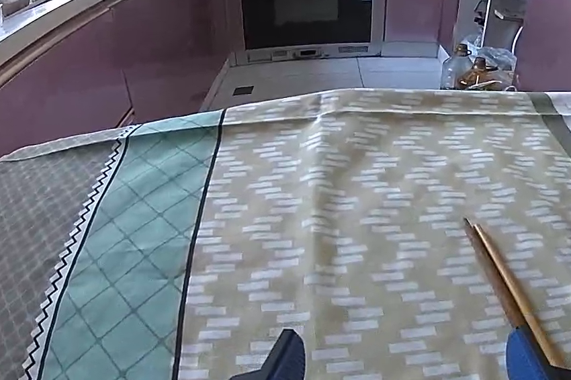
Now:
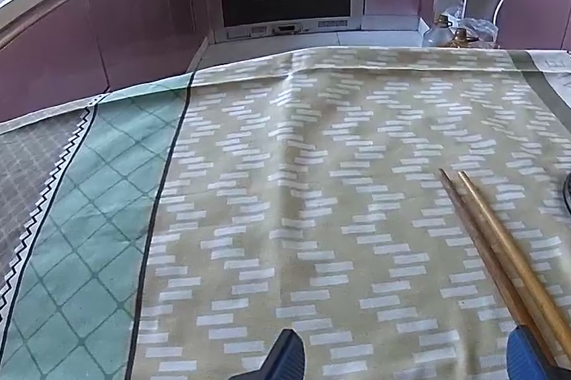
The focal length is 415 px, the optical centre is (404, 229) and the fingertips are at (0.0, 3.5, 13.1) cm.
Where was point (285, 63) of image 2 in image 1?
[313, 105]
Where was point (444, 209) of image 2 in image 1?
[467, 258]
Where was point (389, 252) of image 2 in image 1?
[416, 299]
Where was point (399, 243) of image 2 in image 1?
[425, 290]
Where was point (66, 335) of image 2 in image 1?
[107, 366]
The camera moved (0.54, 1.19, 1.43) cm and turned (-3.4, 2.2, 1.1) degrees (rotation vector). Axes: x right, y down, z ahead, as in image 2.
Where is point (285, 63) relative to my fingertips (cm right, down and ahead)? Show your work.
Match in image 1: (313, 105)
Lens distortion: too large to triangulate
Depth by eye ≈ 29.5 cm
Right of the camera ≈ -9.3 cm
Down from the camera ≈ -12.9 cm
Offset = (right, down, depth) − fingertips = (-9.3, -12.9, 29.5) − (0.0, 3.5, 13.1) = (-9.3, -16.4, 16.4) cm
Between the fingers? no
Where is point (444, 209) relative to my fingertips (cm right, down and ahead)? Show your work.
Match in image 1: (467, 258)
Lens distortion: small
Corrected for the turn = (467, 258) rotated by (3.4, -2.2, -1.1) degrees = (451, 232)
Shift in y = 232 − 209 = 23 px
Pixels from centre = 232 − 229 = 3 px
Depth = (focal length × move down − pixels from centre × move ahead) / shift = (415 × 1.19 − 3 × 1.43) / 23 = (493.85 − 4.29) / 23 = 489.56 / 23 = 21.3 cm
Right of the camera = (x − centre x) × depth / focal length = (444 − 404) × 21.3 / 415 = 2.1 cm
Down from the camera = (y − centre y) × depth / focal length = (209 − 229) × 21.3 / 415 = -1.0 cm
Offset = (right, down, depth) − fingertips = (2.1, -1.0, 21.3) − (0.0, 3.5, 13.1) = (2.1, -4.5, 8.2) cm
Between the fingers? no
